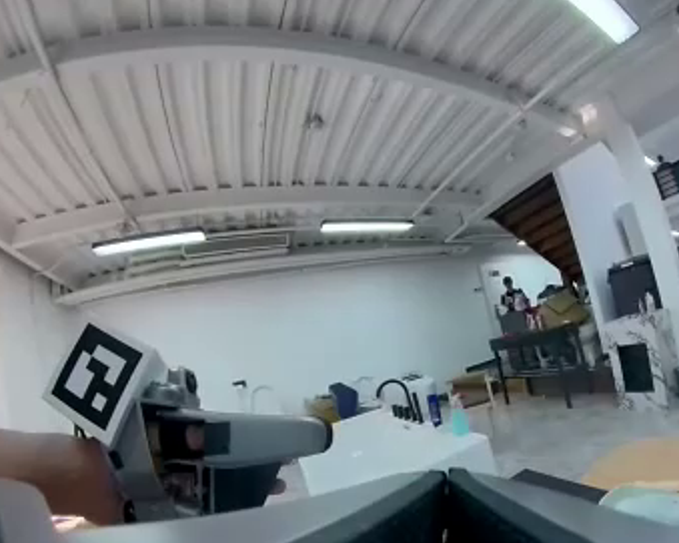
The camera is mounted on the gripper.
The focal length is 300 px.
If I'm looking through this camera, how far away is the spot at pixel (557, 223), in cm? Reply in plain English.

The spot at pixel (557, 223) is at a depth of 358.9 centimeters.

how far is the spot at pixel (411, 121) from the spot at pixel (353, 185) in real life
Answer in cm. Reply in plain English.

The distance from the spot at pixel (353, 185) to the spot at pixel (411, 121) is 114.4 centimeters.

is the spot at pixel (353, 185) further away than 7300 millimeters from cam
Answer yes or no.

No.

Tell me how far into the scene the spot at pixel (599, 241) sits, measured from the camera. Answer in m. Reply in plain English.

The spot at pixel (599, 241) lies at roughly 2.637 meters from the camera.

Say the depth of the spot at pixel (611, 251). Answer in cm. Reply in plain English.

The depth of the spot at pixel (611, 251) is 263.7 centimeters.

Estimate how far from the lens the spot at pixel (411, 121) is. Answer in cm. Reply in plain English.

In this image, the depth of the spot at pixel (411, 121) is roughly 266.5 centimeters.

